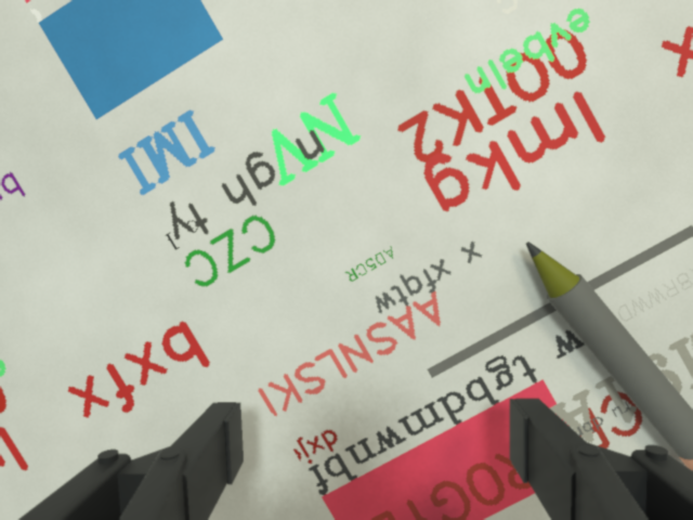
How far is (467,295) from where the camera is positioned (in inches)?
7.14

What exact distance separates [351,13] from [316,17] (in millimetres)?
13

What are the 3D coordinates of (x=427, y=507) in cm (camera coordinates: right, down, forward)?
(3.1, 9.6, 18.9)

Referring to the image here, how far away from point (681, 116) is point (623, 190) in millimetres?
32

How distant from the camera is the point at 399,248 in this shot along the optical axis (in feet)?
0.594

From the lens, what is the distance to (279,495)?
191 mm

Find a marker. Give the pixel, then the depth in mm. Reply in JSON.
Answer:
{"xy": [618, 353], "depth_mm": 166}

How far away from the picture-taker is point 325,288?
0.603ft

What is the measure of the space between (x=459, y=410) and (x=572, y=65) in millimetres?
131

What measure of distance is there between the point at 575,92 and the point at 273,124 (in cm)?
10.9

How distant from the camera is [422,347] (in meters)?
0.184

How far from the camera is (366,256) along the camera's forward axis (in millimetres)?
182

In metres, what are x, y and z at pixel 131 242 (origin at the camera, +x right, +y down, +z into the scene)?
(-0.082, -0.007, 0.186)

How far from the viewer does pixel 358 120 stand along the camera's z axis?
0.178 m

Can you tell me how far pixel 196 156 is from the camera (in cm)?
18.2
